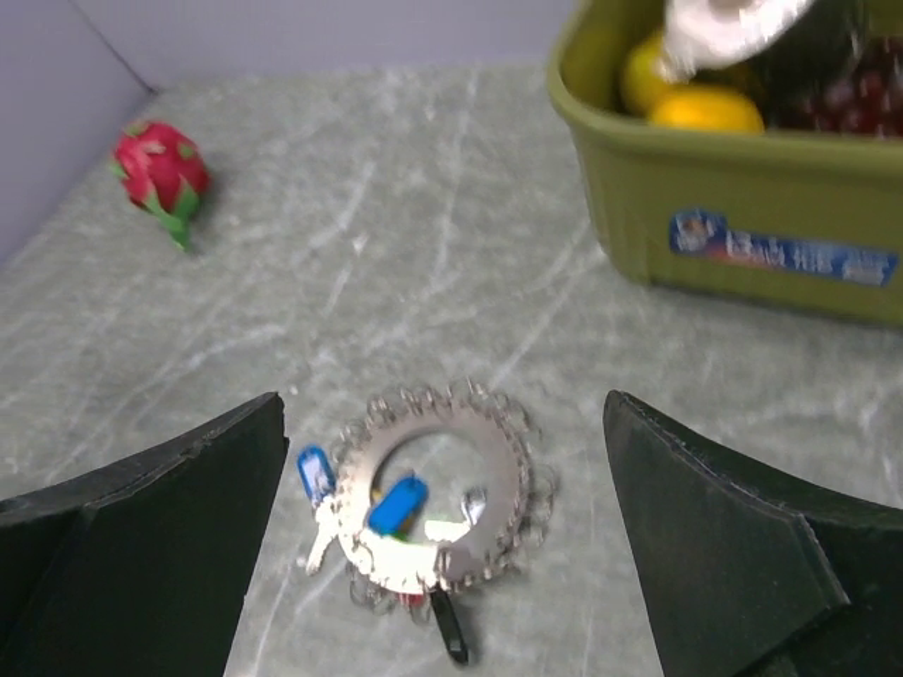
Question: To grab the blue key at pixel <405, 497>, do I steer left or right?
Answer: Left.

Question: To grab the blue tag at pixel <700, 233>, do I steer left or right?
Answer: Right.

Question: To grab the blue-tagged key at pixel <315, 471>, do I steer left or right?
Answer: Left.

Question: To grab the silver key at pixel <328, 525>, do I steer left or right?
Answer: Left.

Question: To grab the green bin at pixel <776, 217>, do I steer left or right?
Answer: Right.

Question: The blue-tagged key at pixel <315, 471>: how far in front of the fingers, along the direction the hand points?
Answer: 10.8 centimetres.

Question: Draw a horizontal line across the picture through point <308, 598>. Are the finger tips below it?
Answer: No.

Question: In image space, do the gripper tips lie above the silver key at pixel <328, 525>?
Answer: Yes.

